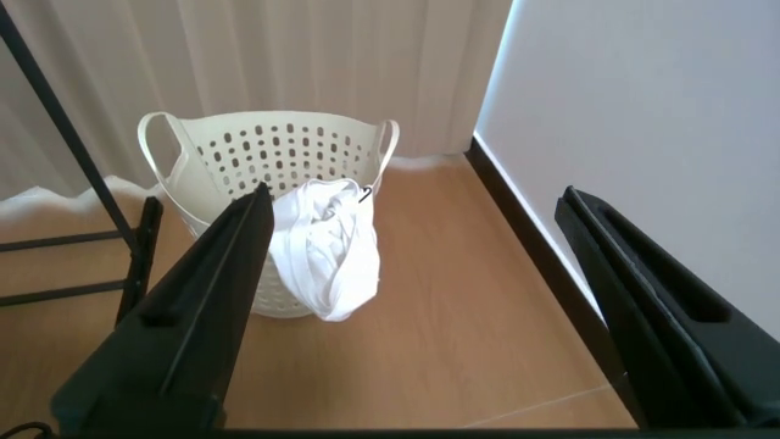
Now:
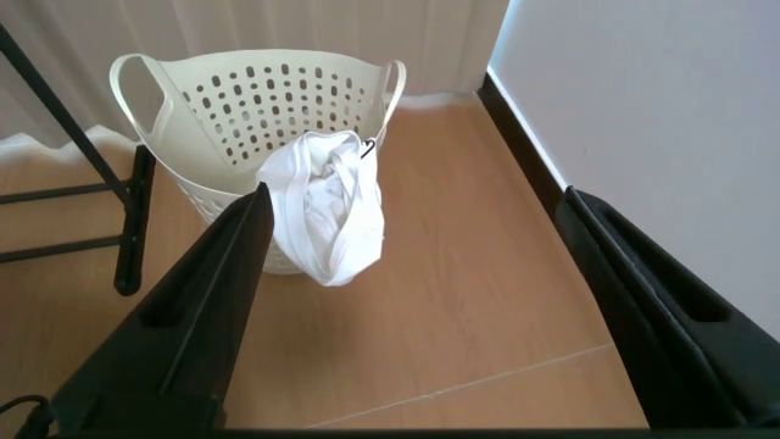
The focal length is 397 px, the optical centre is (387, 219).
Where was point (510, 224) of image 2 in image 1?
[498, 273]
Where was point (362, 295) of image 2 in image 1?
[357, 339]
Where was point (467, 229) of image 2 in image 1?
[458, 277]
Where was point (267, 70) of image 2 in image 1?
[274, 128]
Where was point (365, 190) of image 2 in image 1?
[362, 231]
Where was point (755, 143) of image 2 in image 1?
[706, 190]
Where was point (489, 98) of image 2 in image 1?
[476, 158]
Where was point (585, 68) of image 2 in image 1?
[559, 130]
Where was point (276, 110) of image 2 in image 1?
[279, 164]
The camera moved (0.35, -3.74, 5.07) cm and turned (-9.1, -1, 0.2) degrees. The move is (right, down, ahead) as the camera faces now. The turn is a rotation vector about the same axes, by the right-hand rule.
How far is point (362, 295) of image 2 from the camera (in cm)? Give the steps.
Match in image 1: (357, 339)
Lens distortion: small
Without the rotation = (357, 339) rotated by (9.1, 1, -0.2) degrees = (365, 273)
Disparity in y = 273 - 295 = -22 px
Pixels from centre = 273 - 219 = 54 px
Depth = (focal length * move down - pixels from centre * move ahead) / disparity = (397 * (-3.74) - 54 * 5.07) / (-22) = (-1484.78 - 273.78) / (-22) = -1758.56 / (-22) = 79.9 cm
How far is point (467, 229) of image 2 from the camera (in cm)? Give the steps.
Match in image 1: (458, 277)
Lens distortion: small
Without the rotation = (458, 277) rotated by (9.1, 1, -0.2) degrees = (465, 213)
Disparity in y = 213 - 229 = -16 px
Pixels from centre = 213 - 219 = -6 px
Depth = (focal length * move down - pixels from centre * move ahead) / disparity = (397 * (-3.74) - (-6) * 5.07) / (-16) = (-1484.78 - (-30.42)) / (-16) = -1454.36 / (-16) = 90.9 cm
